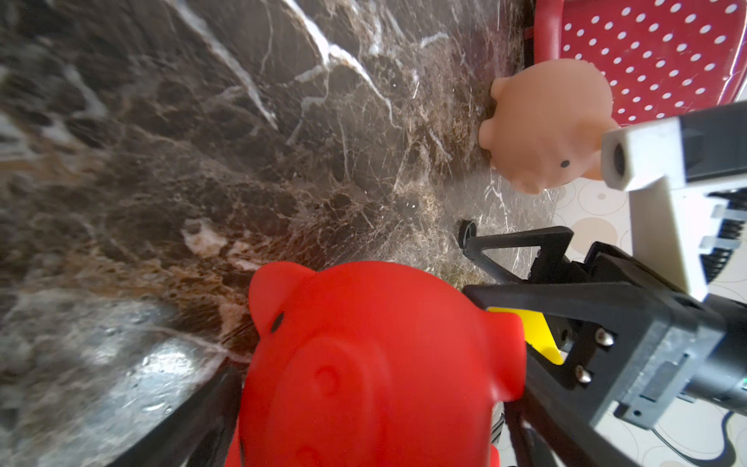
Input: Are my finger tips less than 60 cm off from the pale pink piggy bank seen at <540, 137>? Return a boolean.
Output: True
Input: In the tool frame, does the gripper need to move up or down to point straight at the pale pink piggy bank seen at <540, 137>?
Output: Up
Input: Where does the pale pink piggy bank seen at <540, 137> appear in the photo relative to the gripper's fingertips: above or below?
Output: Above
